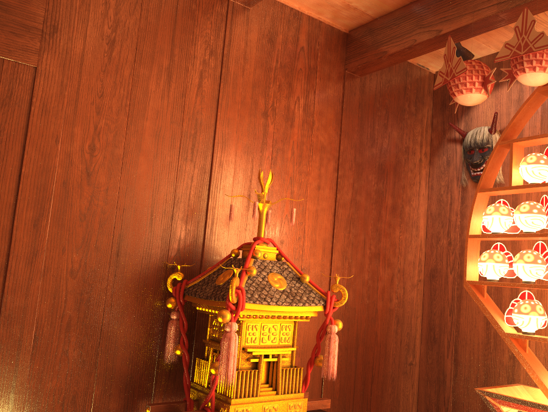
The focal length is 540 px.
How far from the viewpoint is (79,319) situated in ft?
7.53

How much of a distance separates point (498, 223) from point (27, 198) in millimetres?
2014

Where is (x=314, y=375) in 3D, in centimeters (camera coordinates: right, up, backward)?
(22, -93, -295)

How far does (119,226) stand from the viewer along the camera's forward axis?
2.41m

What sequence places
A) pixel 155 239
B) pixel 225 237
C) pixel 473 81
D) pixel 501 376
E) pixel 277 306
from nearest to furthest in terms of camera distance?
1. pixel 277 306
2. pixel 473 81
3. pixel 155 239
4. pixel 225 237
5. pixel 501 376

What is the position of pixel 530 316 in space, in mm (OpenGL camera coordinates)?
(1099, -474, -2219)

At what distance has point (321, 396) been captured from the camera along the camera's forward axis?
297 centimetres

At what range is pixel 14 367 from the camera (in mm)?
2145

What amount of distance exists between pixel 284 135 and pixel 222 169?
0.44 meters

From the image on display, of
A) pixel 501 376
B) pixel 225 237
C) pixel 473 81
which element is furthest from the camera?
pixel 501 376

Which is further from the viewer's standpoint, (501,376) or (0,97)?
(501,376)

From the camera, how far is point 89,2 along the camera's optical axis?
240cm

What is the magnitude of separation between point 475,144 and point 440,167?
1.21 feet

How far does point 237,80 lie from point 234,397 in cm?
153

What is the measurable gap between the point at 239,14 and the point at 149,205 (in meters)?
1.10

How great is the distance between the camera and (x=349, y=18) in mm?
3079

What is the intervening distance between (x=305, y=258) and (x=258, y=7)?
136cm

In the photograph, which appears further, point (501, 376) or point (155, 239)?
point (501, 376)

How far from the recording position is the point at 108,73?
7.95 ft

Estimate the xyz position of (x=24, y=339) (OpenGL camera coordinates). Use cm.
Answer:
(-96, -52, -217)

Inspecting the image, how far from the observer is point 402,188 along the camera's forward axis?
3437 millimetres

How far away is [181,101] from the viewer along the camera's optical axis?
8.55ft
